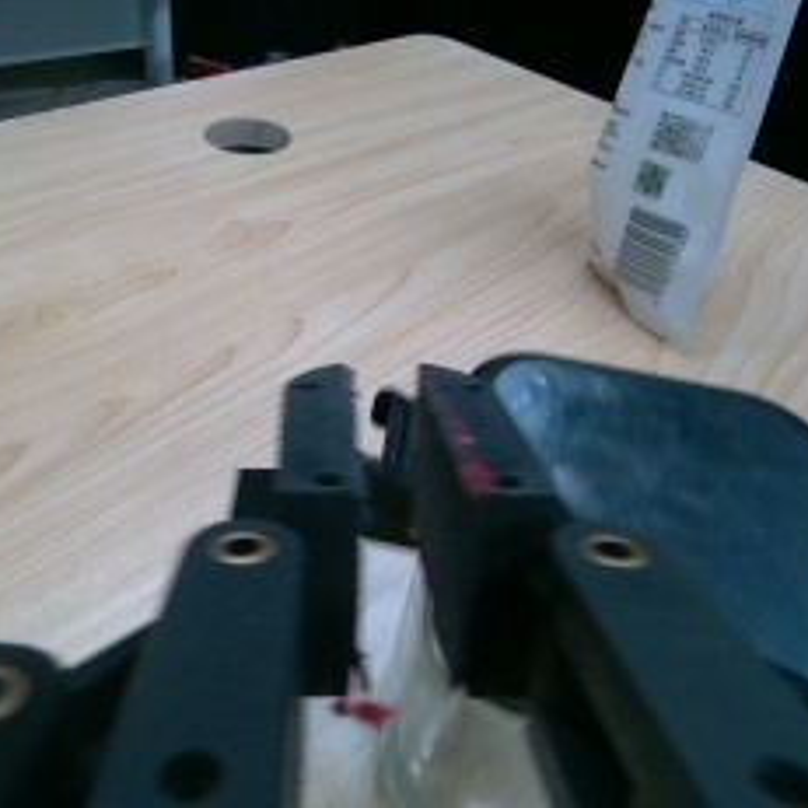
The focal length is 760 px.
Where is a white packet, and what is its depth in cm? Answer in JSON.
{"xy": [722, 12], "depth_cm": 26.8}
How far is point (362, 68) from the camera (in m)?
0.535
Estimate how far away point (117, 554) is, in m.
0.218
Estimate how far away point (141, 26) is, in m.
1.616
